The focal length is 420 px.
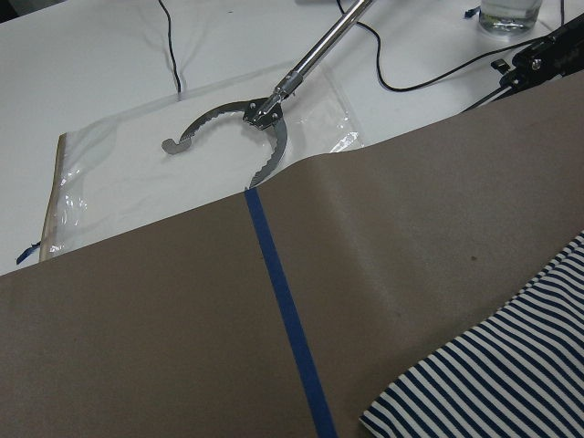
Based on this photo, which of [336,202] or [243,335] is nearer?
[243,335]

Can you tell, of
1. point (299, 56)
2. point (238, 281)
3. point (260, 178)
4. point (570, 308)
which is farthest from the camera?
point (299, 56)

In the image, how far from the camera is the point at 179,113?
1.854 feet

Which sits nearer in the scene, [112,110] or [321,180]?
[321,180]

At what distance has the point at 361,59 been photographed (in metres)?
0.562

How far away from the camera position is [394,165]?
1.049 feet

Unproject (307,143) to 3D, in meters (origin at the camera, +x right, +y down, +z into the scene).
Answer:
(0.018, -0.091, 0.495)

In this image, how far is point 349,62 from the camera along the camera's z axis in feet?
1.845

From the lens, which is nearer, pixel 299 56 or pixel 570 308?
pixel 570 308

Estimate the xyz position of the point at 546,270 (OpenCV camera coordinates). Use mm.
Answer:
(153, 30, 256)

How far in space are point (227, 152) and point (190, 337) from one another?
0.919ft

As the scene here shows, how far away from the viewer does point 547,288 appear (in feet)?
0.804

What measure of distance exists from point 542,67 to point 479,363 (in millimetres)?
346

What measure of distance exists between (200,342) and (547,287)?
0.697ft

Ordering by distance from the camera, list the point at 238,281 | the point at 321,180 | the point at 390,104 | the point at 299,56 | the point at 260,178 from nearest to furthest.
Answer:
the point at 238,281 < the point at 321,180 < the point at 260,178 < the point at 390,104 < the point at 299,56

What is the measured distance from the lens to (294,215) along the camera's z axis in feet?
1.017

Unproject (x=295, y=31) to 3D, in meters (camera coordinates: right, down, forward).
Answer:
(0.004, -0.278, 0.621)

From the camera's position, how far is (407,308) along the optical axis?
10.16 inches

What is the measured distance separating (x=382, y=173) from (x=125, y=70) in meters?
0.496

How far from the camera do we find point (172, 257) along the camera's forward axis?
1.020ft

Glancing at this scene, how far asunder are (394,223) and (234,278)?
0.116 meters

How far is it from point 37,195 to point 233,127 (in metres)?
0.257

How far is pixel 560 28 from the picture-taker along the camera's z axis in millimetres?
429
